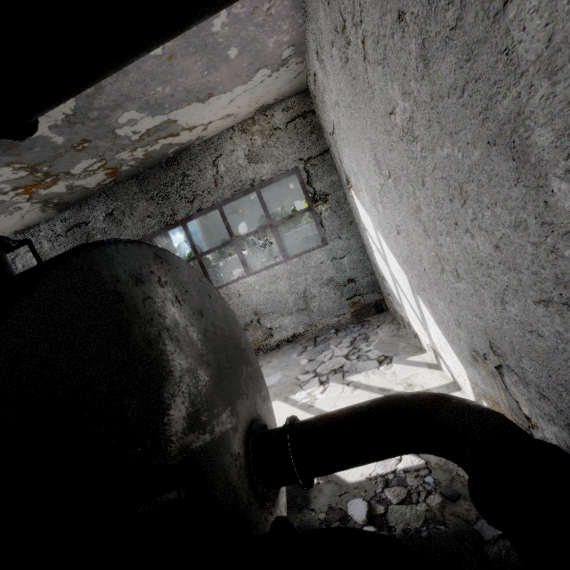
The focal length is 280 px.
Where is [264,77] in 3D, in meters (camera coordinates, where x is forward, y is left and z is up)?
(6.70, 0.49, 4.87)

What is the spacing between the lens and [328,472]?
2977mm

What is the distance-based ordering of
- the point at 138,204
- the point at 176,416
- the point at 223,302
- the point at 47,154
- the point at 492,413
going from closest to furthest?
the point at 176,416 < the point at 492,413 < the point at 223,302 < the point at 47,154 < the point at 138,204

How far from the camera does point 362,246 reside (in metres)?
8.64

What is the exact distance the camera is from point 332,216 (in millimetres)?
8570

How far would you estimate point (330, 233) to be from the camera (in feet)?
28.4

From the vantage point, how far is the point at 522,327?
88.0 inches

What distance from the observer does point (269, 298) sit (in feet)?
30.3

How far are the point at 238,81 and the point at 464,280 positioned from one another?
6.44 meters

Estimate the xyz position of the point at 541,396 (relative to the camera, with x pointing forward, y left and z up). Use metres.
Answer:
(2.34, -2.11, -0.92)

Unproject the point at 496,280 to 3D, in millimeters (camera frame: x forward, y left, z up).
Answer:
(2336, -1734, 40)

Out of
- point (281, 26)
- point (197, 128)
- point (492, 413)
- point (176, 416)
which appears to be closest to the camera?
point (176, 416)

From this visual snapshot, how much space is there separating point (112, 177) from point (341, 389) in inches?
342

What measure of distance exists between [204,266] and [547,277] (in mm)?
8680

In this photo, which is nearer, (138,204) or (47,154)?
(47,154)

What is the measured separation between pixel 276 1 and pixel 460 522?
7.50m

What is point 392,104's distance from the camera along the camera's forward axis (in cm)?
300

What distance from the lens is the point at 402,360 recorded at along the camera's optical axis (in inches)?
234

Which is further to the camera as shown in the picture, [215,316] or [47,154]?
[47,154]

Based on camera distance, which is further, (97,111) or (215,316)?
(97,111)

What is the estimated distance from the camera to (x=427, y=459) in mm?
3596

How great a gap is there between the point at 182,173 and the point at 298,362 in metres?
6.67

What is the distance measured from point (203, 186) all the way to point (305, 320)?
5.28m
